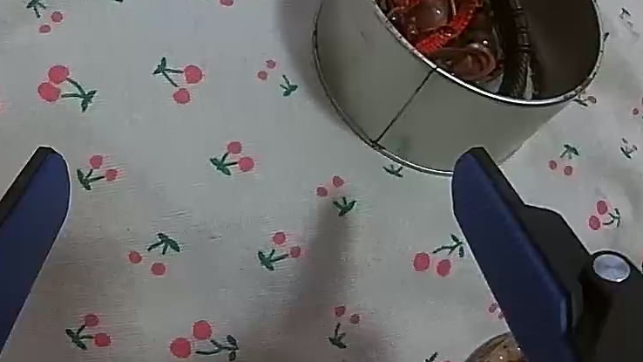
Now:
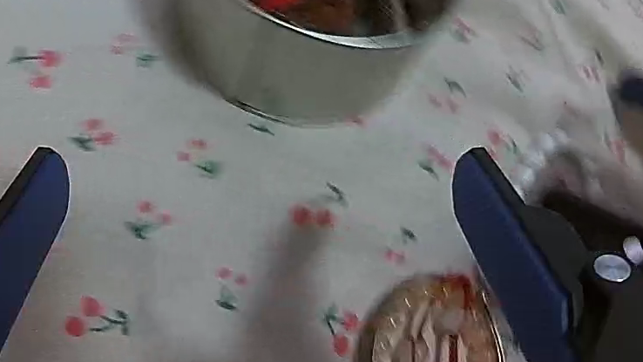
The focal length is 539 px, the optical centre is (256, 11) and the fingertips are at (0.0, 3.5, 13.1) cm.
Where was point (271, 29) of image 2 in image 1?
[429, 75]
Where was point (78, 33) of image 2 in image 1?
[224, 52]
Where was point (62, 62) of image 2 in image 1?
[205, 79]
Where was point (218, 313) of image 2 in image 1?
[328, 350]
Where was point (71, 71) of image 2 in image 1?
[214, 91]
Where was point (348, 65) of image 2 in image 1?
[483, 118]
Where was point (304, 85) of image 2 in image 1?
[440, 132]
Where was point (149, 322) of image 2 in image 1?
[258, 351]
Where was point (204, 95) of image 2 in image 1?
[343, 132]
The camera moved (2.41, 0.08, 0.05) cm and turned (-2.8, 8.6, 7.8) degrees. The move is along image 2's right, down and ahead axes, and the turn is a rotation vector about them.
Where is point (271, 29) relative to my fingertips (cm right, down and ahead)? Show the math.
Match in image 1: (429, 75)
Lens distortion: too large to triangulate
Depth by eye ~ 15.0 cm
Right of the camera = (x - centre x) * depth / focal length = (271 - 256) * 15.0 / 539 = 0.4 cm
Down from the camera = (y - centre y) * depth / focal length = (29 - 11) * 15.0 / 539 = 0.5 cm
Offset = (right, down, depth) - fingertips = (0.4, 0.5, 15.0) - (0.0, 3.5, 13.1) = (0.4, -3.0, 1.9) cm
If I closed now, would that point be between the fingertips? no
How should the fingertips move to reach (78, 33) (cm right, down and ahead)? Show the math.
Match in image 1: (224, 52)
Lens distortion: too large to triangulate
Depth by eye ~ 17.5 cm
Right of the camera ~ -6.0 cm
Down from the camera ~ 0.8 cm
Offset = (right, down, depth) - fingertips = (-6.0, 0.8, 17.5) - (0.0, 3.5, 13.1) = (-6.0, -2.7, 4.4) cm
If I closed now, would that point be between the fingertips? no
